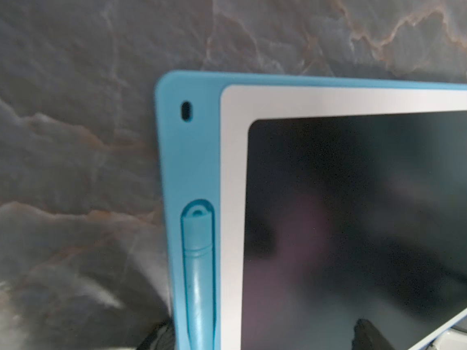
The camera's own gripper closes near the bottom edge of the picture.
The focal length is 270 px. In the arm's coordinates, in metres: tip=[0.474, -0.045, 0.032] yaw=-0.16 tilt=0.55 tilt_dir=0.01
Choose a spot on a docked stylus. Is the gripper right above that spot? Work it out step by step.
Docked stylus: at (198, 285)
Going straight down, the gripper lands at: (243, 317)
Gap right in the picture ~ -0.016 m
Gap up in the picture ~ 0.021 m
Picture right, in the arm's axes = (cos(yaw), sin(yaw)) = (cos(-0.16), sin(-0.16)) = (0.987, -0.159)
Picture up, in the arm's axes = (-sin(yaw), cos(yaw)) = (0.159, 0.987)
Move = gap right * picture right + gap up * picture up = -0.016 * (0.987, -0.159) + 0.021 * (0.159, 0.987) = (-0.012, 0.023) m
Target = tip + move = (0.474, -0.045) + (-0.012, 0.023) = (0.462, -0.022) m
Distance to move = sqrt((-0.012)**2 + 0.023**2) = 0.026 m
Lined up (within 0.02 m)? 0.026 >= 0.02, so no
